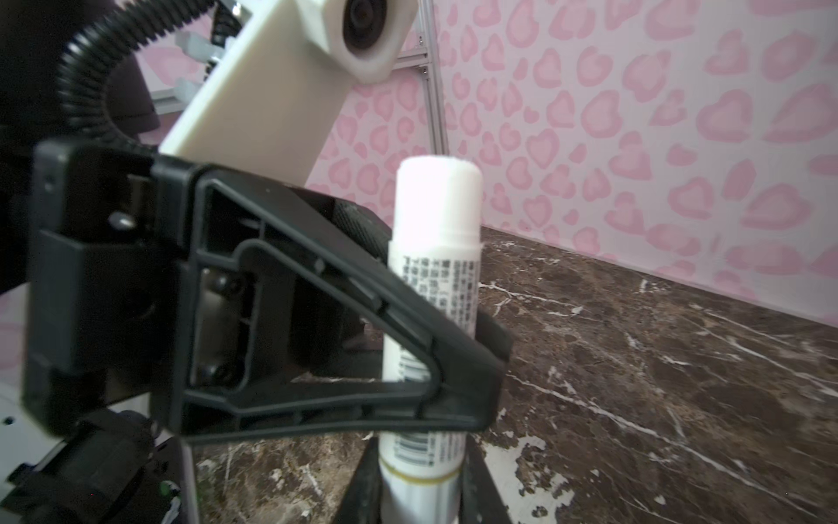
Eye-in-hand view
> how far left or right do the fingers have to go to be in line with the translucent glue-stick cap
Right: 0.6 cm.
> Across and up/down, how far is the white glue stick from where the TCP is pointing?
Right: 0.6 cm, then up: 5.9 cm.
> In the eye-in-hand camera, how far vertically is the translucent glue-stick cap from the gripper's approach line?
Up: 7.2 cm.
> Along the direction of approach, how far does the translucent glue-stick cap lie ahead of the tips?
Roughly 1.1 cm.
